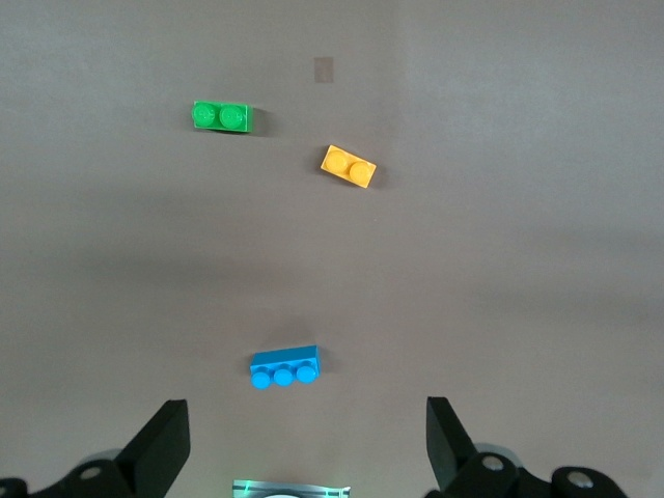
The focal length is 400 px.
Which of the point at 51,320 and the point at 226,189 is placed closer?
the point at 226,189

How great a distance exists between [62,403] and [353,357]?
1.498 feet

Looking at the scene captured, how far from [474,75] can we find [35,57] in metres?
0.540

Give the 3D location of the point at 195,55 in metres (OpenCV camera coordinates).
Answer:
(-0.171, -0.243, 0.490)

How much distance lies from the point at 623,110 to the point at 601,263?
206 mm

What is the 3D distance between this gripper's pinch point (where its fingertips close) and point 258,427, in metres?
0.531

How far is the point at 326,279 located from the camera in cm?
57.1

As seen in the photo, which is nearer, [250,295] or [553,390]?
[250,295]

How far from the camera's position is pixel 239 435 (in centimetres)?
63.9

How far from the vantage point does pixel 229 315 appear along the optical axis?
1.912ft

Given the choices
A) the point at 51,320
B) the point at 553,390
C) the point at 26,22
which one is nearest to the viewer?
the point at 26,22

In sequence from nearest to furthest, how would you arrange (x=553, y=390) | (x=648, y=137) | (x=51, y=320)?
1. (x=648, y=137)
2. (x=51, y=320)
3. (x=553, y=390)

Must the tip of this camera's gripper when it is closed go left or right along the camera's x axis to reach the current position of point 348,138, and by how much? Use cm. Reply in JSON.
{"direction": "right", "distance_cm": 2.7}

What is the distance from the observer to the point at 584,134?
20.53 inches

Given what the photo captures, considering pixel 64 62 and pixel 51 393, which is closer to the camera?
pixel 64 62

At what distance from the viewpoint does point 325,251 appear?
0.560 m

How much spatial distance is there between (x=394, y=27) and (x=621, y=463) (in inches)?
30.14

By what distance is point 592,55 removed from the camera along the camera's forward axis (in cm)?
49.5

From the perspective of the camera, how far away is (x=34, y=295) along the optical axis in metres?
0.569

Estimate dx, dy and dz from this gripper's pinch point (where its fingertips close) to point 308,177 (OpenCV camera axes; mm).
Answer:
(-25, -162, 368)

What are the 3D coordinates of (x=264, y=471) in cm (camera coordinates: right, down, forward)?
(-11.8, 36.0, 66.0)

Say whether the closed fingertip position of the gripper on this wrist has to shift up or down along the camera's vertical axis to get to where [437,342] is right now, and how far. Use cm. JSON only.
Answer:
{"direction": "down", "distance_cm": 7.1}

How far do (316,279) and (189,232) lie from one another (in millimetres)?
187

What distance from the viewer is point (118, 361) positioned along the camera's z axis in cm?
60.0

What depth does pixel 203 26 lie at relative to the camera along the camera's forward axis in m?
0.481

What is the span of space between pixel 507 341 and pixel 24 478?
80.3 centimetres

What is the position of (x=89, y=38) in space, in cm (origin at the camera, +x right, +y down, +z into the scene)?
(-29.7, -26.0, 48.2)
